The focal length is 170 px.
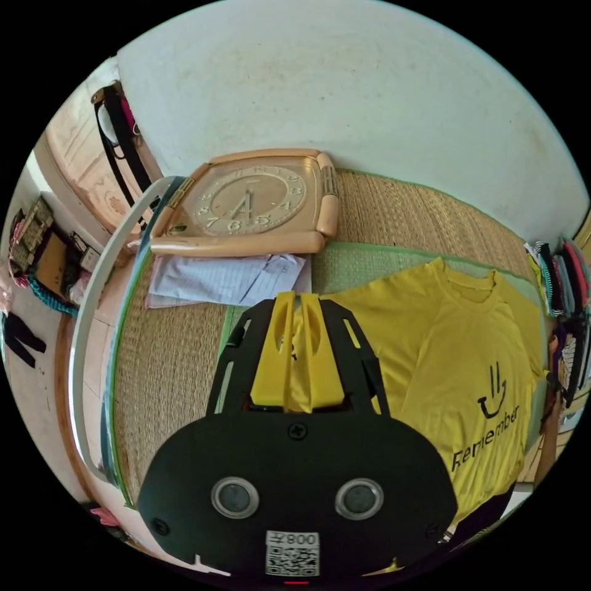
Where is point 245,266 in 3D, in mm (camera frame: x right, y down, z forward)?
(-71, -46, 228)

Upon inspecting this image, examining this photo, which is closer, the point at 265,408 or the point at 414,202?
the point at 265,408

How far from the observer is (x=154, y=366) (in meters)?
0.198

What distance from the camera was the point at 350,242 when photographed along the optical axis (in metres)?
0.266

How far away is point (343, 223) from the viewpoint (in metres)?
0.280

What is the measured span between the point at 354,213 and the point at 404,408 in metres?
0.320

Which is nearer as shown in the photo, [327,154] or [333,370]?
[333,370]

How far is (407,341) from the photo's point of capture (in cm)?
20.2

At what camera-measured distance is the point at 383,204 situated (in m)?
0.297

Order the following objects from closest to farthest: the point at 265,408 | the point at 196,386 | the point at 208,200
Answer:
the point at 265,408, the point at 196,386, the point at 208,200

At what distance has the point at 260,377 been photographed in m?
0.068

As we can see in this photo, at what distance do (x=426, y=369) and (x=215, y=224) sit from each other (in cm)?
38.4

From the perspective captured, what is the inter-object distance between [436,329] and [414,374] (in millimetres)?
80

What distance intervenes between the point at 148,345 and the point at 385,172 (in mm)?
611

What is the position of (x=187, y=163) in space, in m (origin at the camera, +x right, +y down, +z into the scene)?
(-0.296, -0.366, 0.319)

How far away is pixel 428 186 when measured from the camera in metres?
0.325

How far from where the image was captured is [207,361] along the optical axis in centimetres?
20.4

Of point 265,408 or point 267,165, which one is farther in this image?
point 267,165

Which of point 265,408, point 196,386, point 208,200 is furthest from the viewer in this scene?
point 208,200

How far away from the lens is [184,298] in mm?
223

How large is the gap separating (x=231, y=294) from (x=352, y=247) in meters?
0.195

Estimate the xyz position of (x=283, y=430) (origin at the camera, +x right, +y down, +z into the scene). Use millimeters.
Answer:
(-5, 42, 47)

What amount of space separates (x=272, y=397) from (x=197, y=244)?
0.223 m
